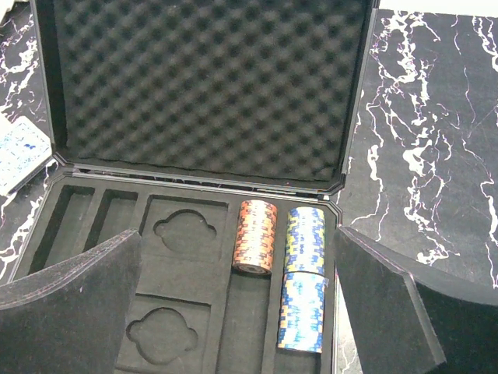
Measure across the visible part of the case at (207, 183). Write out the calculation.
True span: about 31.8 cm
Edges: (56, 174), (334, 192)
Apparent span = sqrt((334 - 56)^2 + (192 - 174)^2) = 279 px
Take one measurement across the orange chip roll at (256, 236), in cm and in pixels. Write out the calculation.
True span: about 3.7 cm
Edges: (236, 234), (273, 239)
Apparent span = sqrt((273 - 236)^2 + (239 - 234)^2) = 37 px
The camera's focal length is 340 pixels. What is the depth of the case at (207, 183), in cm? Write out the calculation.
Distance from the camera = focal length * true span / apparent span = 340 * 31.8 / 279 = 38.8 cm
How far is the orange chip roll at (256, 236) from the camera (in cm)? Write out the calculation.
Distance from the camera = focal length * true span / apparent span = 340 * 3.7 / 37 = 34.0 cm
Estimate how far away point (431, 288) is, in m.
0.077
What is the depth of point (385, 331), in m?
0.097
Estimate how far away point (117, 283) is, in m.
0.118
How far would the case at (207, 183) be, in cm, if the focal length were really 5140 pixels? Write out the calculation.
Distance from the camera = focal length * true span / apparent span = 5140 * 31.8 / 279 = 585.8 cm
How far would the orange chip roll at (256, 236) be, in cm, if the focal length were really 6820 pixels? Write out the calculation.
Distance from the camera = focal length * true span / apparent span = 6820 * 3.7 / 37 = 682.0 cm
